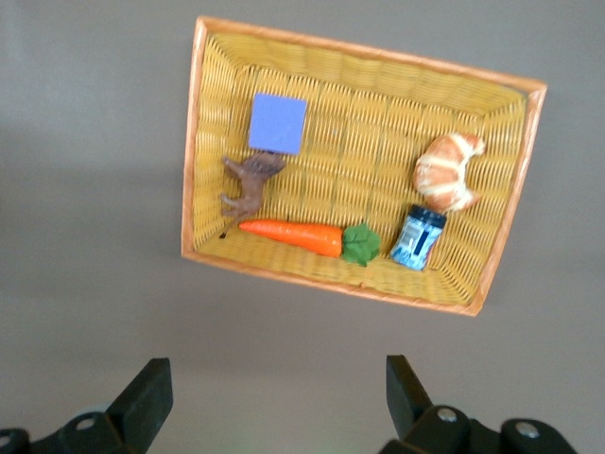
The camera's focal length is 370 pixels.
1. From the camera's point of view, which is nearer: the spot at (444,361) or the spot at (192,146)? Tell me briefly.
I'd say the spot at (192,146).
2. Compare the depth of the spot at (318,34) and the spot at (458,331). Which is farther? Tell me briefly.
Farther: the spot at (458,331)
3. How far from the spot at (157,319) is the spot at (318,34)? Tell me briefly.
I get 458 mm.
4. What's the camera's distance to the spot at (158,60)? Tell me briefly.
466 mm.
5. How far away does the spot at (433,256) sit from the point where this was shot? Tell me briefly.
That's 503 mm.
